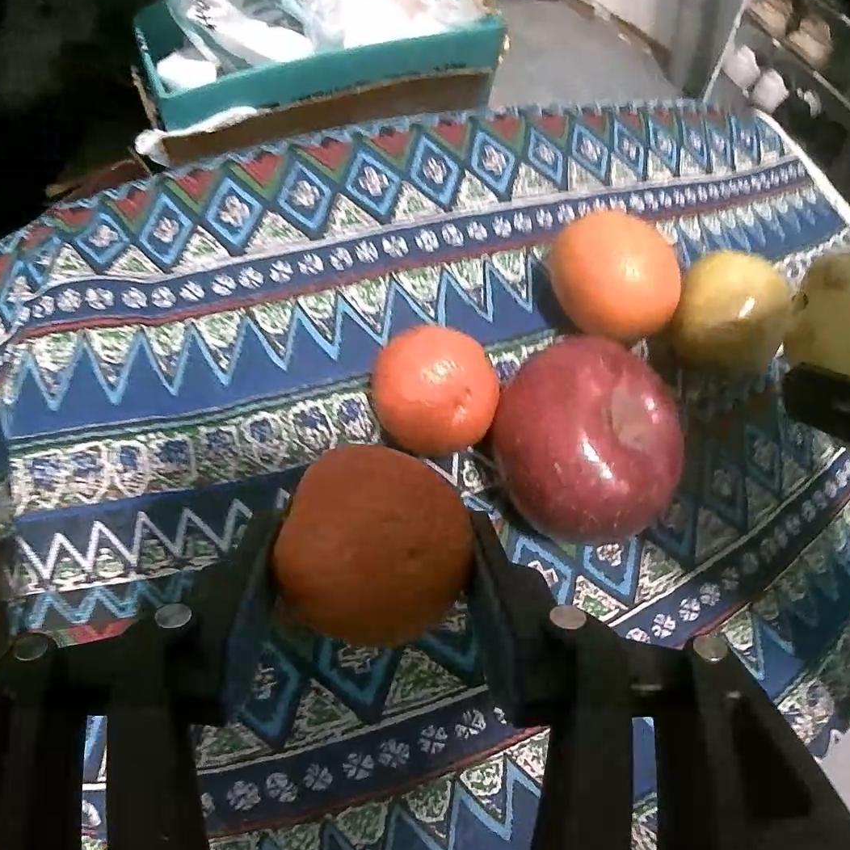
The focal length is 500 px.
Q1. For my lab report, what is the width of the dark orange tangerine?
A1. 4.0 centimeters.

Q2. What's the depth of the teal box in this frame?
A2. 35.7 centimeters.

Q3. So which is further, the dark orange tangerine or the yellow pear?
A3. The yellow pear.

